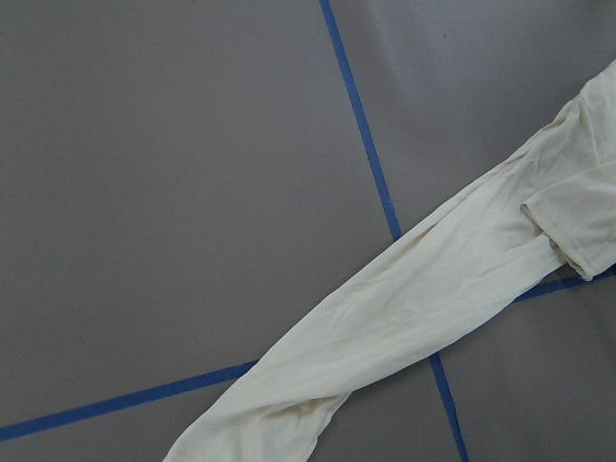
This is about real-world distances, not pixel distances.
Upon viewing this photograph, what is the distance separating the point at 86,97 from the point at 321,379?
326mm

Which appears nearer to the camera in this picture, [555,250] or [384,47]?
[555,250]

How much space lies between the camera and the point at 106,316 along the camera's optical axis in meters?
0.415

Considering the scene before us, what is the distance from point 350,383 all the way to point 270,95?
0.277 metres

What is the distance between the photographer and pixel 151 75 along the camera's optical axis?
48.2 cm

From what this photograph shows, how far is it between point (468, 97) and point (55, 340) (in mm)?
446

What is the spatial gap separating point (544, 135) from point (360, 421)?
34.3 cm

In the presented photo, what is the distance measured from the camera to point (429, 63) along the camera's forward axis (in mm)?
530

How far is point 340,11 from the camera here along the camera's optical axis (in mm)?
533

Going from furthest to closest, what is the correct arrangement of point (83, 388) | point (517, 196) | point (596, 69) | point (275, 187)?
1. point (596, 69)
2. point (517, 196)
3. point (275, 187)
4. point (83, 388)

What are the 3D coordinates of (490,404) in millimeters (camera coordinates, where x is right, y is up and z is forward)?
(159, -152, 436)

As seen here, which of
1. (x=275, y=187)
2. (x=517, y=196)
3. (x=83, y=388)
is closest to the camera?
(x=83, y=388)

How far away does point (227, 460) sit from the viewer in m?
0.391

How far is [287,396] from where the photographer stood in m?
0.399

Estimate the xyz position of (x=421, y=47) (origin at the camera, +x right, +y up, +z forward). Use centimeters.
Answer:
(11.9, 19.3, 53.4)

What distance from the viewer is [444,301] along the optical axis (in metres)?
0.453

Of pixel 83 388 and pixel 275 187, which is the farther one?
pixel 275 187

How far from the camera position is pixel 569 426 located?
0.440 metres

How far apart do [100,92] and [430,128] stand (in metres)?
0.314

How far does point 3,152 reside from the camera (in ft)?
1.452

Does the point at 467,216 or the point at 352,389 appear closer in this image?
the point at 352,389

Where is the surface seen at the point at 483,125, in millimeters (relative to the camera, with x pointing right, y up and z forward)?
(180, 108, 517)

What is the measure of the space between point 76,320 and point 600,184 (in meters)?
0.511
